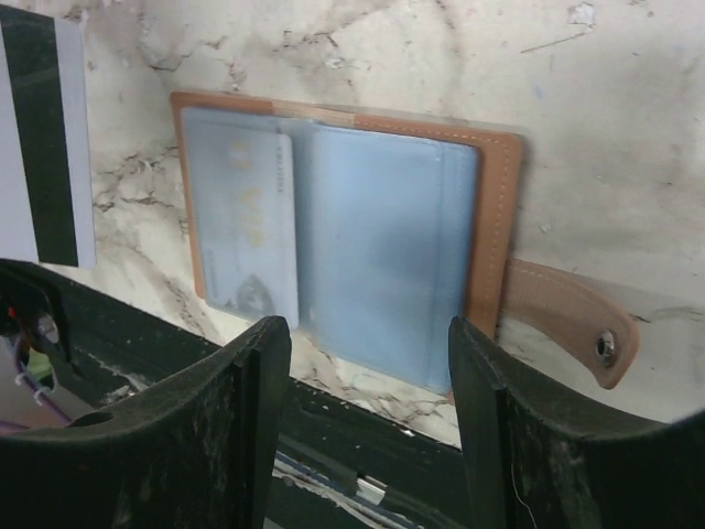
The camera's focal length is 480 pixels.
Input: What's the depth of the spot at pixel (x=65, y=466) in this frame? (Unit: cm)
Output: It's roughly 4.8 centimetres from the lens.
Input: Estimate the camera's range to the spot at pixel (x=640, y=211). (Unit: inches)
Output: About 5.1 inches from the camera.
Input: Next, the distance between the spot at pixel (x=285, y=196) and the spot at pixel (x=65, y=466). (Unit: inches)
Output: Roughly 5.9 inches.
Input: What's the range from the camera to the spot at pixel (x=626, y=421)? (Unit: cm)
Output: Close to 6.7 centimetres.
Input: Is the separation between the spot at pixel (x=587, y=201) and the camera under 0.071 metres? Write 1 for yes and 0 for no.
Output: 0
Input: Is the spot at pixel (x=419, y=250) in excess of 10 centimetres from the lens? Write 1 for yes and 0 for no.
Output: 1
